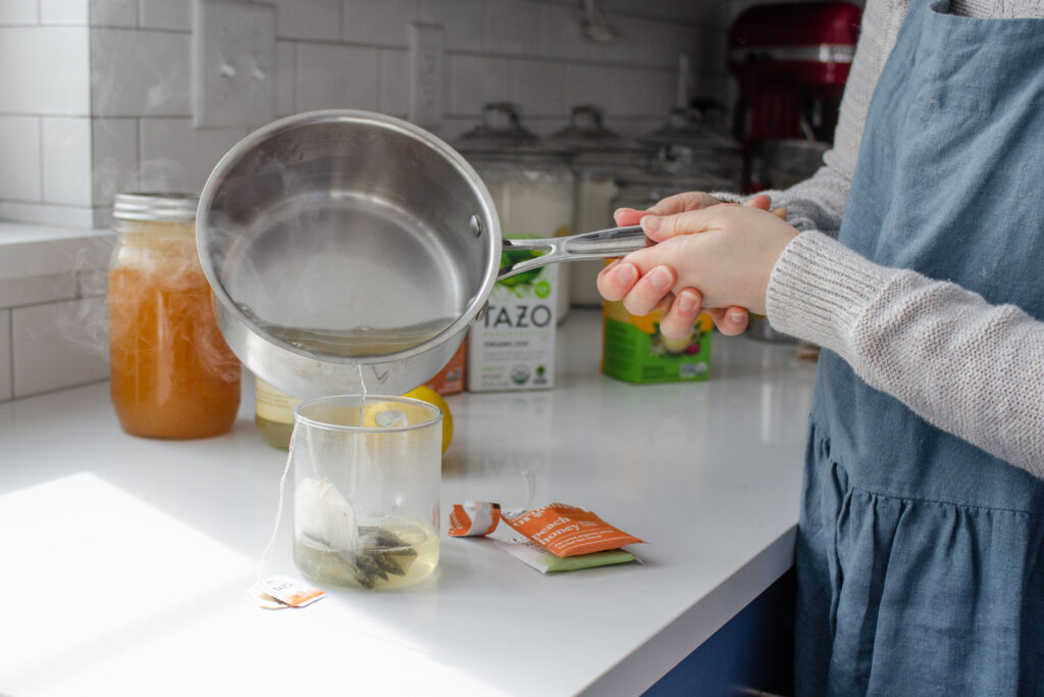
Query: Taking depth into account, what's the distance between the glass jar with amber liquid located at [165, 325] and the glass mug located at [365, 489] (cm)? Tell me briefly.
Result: Looks like 27.3 cm.
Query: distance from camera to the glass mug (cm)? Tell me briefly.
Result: The glass mug sits about 89.5 cm away.
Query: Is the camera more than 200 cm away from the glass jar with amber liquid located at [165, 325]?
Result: no
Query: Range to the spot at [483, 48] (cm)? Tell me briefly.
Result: Roughly 161.0 cm.
